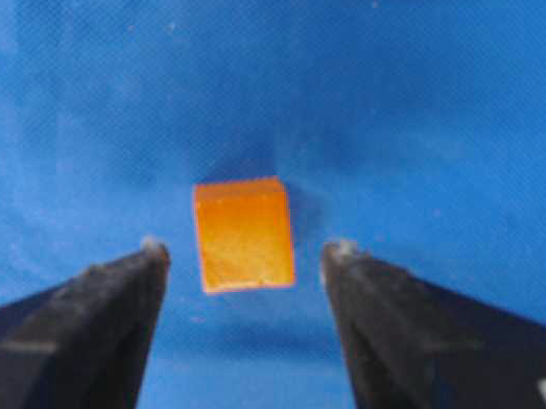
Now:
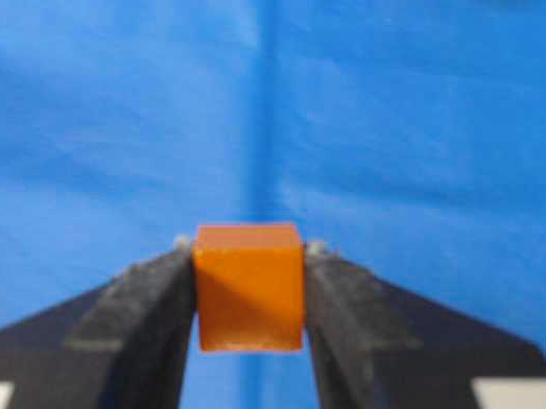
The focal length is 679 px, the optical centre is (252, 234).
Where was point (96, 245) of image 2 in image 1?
out of view
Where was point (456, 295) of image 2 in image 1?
out of view
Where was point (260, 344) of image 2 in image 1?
moved
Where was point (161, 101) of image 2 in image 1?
out of view
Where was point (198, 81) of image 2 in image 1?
out of view
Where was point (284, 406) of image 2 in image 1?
out of view
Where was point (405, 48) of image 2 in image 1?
[206, 78]
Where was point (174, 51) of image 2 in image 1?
out of view
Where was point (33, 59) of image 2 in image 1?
out of view
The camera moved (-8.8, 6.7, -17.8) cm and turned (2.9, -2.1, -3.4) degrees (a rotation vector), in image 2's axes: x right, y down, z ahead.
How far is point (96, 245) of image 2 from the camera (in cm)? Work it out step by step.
Same point in image 1: out of view, so can't triangulate
Depth by eye ~ 39.1 cm
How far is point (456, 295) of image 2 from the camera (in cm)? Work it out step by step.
Same point in image 1: out of view, so can't triangulate
Depth by eye ~ 40.0 cm
